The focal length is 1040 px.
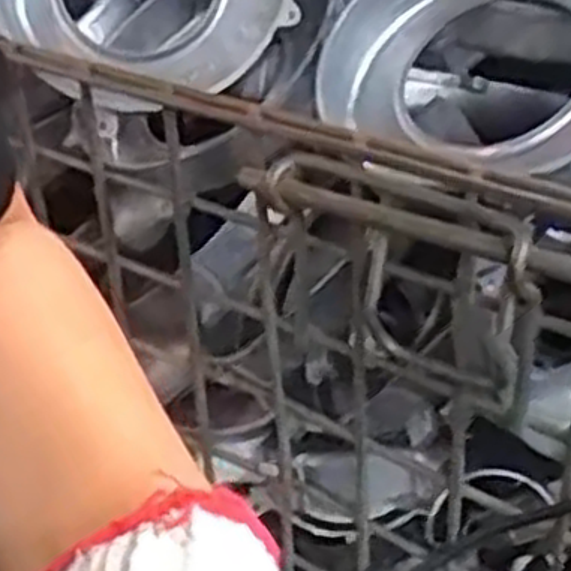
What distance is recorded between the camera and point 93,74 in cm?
48.2

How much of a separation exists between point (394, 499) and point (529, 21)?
0.243m

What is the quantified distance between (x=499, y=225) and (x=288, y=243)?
116 mm

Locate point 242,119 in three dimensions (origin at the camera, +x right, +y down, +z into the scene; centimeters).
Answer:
(-1.8, -6.9, 43.4)

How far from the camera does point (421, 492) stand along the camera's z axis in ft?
1.724

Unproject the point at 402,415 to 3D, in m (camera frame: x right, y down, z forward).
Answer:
(0.058, 0.065, 0.513)

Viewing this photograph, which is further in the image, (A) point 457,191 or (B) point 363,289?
(B) point 363,289

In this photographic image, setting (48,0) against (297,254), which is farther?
(48,0)

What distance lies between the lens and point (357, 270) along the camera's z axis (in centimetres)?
42.9

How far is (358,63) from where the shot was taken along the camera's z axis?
1.545 ft

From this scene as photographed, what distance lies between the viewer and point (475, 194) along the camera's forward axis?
1.228ft

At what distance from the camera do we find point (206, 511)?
0.230 m

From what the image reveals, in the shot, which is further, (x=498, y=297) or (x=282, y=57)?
(x=282, y=57)

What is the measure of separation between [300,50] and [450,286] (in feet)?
0.546

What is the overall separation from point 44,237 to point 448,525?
0.236 meters

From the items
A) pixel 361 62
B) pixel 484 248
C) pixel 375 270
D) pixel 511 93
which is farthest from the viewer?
pixel 511 93

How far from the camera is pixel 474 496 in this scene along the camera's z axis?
0.453 m

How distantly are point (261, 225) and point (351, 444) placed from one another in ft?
0.376

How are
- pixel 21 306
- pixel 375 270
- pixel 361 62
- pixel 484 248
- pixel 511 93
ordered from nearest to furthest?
pixel 21 306 → pixel 484 248 → pixel 375 270 → pixel 361 62 → pixel 511 93

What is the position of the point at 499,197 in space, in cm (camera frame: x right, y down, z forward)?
(7.7, -3.2, 36.9)

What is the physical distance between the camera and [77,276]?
33.3 centimetres

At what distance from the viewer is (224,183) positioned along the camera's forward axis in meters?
0.513

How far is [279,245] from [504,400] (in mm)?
119
